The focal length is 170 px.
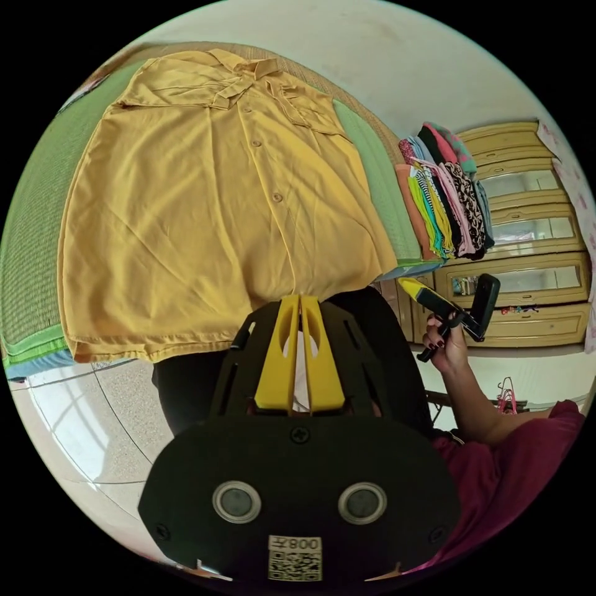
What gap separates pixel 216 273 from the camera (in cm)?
16.6

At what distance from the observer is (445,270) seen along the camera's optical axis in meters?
1.09

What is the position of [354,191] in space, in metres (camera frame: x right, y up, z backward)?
(0.115, 0.237, -0.318)

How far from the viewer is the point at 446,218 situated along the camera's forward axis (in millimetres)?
455

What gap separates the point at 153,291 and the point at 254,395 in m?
0.15

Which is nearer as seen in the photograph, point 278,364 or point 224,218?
point 278,364

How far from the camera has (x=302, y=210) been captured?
0.779ft

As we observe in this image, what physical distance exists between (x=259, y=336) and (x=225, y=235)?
0.14 m

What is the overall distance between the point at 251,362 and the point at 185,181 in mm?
225

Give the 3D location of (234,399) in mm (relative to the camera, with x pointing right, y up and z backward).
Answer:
(-26, -38, -61)

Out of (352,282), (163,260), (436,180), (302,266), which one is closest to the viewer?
(163,260)

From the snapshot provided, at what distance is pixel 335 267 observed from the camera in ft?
0.87

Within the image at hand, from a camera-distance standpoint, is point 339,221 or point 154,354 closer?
point 154,354

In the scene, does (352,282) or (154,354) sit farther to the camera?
(352,282)

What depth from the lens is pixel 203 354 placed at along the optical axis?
0.17 meters

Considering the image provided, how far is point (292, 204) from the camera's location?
9.02 inches

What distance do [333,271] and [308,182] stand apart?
0.16m

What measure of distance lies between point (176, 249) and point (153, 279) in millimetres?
38

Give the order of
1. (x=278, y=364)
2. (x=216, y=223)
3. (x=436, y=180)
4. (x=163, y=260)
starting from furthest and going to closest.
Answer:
(x=436, y=180), (x=216, y=223), (x=163, y=260), (x=278, y=364)

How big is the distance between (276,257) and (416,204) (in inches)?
25.65

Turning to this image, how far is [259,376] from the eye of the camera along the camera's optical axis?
70 mm

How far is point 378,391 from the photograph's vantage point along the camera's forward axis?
0.07 m

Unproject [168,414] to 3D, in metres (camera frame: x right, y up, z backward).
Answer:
(-0.147, -0.124, -0.138)
